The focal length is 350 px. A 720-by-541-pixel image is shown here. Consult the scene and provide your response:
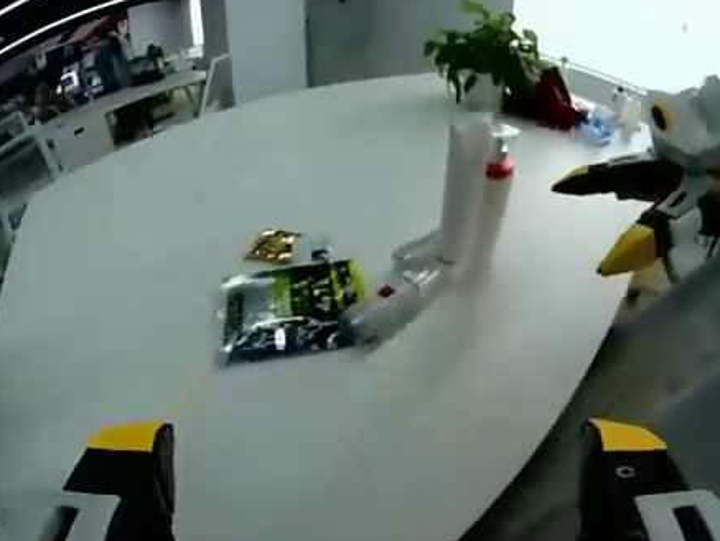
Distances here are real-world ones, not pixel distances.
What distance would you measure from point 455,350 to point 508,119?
0.89m

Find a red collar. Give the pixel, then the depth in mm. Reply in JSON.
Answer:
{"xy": [500, 170], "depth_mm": 322}

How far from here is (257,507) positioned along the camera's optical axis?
8.14 inches

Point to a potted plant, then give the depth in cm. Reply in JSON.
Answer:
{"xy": [490, 48], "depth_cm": 81.2}

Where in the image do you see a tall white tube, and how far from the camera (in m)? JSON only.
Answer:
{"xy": [462, 188], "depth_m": 0.307}

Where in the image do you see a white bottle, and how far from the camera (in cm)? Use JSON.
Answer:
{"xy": [397, 307], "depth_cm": 32.5}

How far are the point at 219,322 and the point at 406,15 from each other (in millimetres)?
3074

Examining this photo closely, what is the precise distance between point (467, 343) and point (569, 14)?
8.283 ft

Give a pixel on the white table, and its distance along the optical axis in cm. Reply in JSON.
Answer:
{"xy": [167, 238], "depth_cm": 46.8}

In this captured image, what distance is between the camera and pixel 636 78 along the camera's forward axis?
145.2cm

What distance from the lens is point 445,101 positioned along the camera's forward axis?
1052mm

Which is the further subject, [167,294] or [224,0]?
[224,0]

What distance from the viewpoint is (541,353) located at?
30.5 cm

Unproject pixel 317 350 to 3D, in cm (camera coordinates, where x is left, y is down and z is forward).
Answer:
(4.0, 7.4, 31.9)

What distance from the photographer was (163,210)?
533 mm

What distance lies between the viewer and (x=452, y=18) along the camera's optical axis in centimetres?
215.7

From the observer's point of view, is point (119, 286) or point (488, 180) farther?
point (119, 286)

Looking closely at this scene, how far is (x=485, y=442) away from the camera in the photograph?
0.796 ft

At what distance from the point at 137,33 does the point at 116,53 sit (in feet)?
5.27

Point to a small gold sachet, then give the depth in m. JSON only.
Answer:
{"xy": [274, 243], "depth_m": 0.444}

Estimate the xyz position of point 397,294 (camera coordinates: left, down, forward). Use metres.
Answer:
(-0.036, 0.023, 0.331)

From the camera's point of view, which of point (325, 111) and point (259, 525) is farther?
point (325, 111)

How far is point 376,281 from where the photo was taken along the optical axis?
0.39 m
